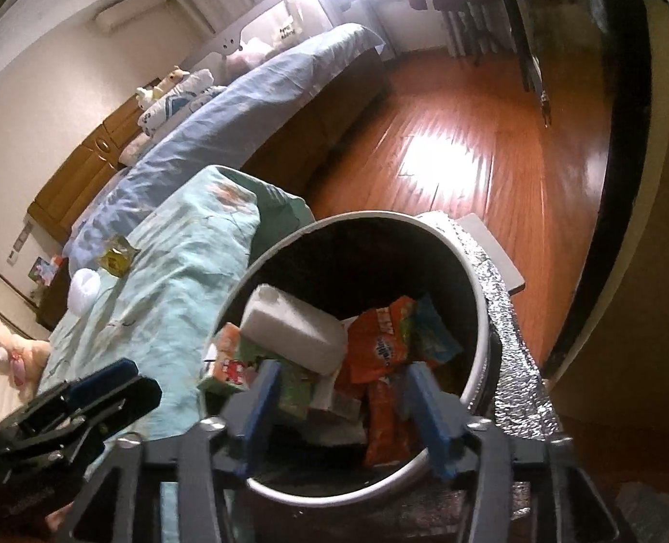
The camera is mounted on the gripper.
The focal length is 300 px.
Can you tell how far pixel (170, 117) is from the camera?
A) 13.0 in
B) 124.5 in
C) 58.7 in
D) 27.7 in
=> C
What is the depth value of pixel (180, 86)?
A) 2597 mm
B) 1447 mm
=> B
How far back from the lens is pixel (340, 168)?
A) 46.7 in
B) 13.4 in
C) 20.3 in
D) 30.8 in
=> A
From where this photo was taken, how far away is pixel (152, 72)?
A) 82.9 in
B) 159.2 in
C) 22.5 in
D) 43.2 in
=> A
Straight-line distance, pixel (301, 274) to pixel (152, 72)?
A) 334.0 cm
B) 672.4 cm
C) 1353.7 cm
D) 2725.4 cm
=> A
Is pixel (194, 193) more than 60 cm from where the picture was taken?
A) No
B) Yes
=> A
